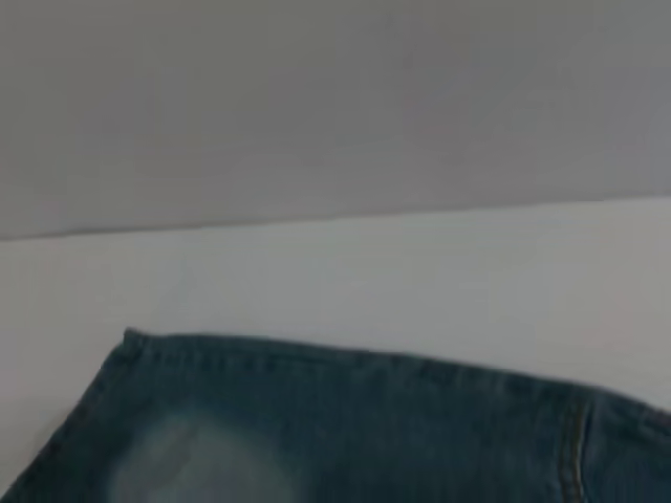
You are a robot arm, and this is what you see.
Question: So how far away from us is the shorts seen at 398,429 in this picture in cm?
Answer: 36.8 centimetres

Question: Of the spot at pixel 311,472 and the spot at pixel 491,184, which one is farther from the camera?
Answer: The spot at pixel 491,184

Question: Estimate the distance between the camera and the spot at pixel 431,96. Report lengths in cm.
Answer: 42.2 centimetres

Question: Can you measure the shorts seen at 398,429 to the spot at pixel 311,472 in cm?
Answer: 5.8 centimetres

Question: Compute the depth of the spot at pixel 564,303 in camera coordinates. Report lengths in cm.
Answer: 39.4 centimetres

